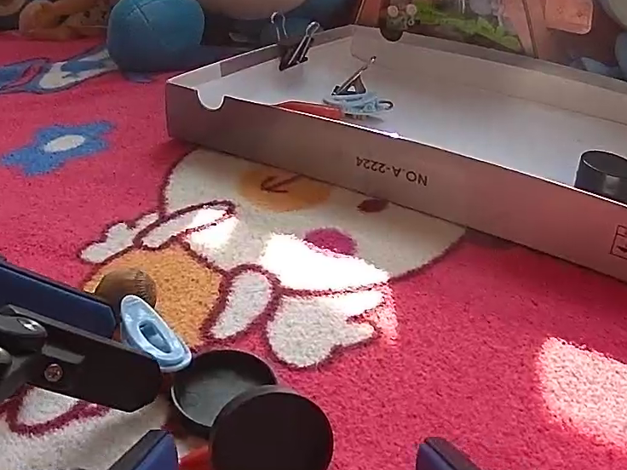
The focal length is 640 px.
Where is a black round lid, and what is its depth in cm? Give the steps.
Pixel: (269, 442)
Edge pixels: (210, 446), (332, 446)
Span in pixels = 332 - 210 = 122 px
Physical span ~ 3.1 cm
Distance = focal length * physical span / span in pixels = 640 * 3.1 / 122 = 16.3 cm
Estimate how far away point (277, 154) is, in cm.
32.6
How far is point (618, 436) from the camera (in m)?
0.185
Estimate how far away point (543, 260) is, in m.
0.267
